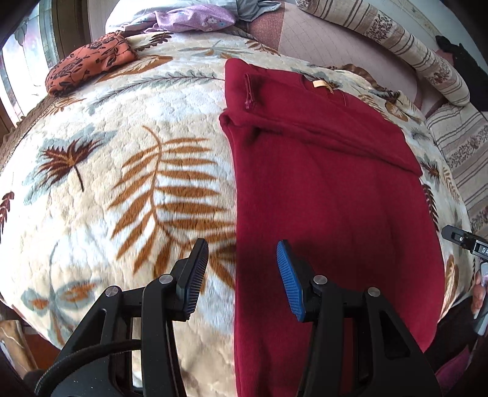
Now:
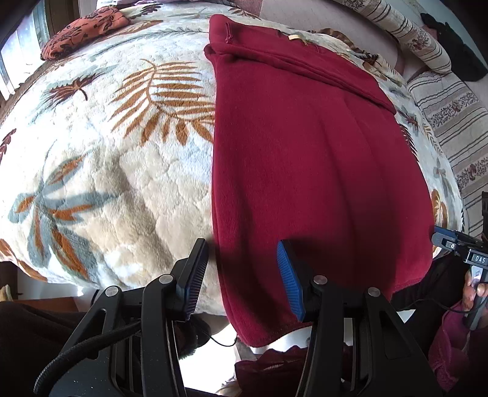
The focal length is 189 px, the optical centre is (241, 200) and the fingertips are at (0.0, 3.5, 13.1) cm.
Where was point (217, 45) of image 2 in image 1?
[236, 115]
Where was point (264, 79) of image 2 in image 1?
[289, 164]
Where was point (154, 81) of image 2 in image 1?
[159, 178]
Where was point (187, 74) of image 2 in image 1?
[200, 165]
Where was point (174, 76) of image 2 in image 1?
[183, 169]
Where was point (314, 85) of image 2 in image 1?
[342, 161]
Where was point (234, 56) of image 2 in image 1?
[256, 128]
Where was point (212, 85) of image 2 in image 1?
[230, 188]
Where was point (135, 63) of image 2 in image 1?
[136, 134]
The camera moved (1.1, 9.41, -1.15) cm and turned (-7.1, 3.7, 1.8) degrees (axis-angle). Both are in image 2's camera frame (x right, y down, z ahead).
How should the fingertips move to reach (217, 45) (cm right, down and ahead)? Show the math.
Same point in image 1: (236, 115)
Lens distortion: too large to triangulate
Depth ≈ 19.3 cm
Right of the camera ≈ -3.4 cm
Down from the camera ≈ -21.4 cm
Offset = (right, down, depth) − fingertips = (-3.4, -21.4, 19.3) − (0.0, 3.5, 13.1) = (-3.4, -24.9, 6.2) cm
Between the fingers? no
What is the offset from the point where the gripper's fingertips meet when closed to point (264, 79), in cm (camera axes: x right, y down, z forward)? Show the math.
Same point in image 1: (289, 164)
Lens distortion: too large to triangulate
Depth ≈ 19.3 cm
Right of the camera ≈ 2.8 cm
Down from the camera ≈ -14.6 cm
Offset = (right, down, depth) − fingertips = (2.8, -14.6, 19.3) − (0.0, 3.5, 13.1) = (2.8, -18.1, 6.2) cm
Between the fingers? no
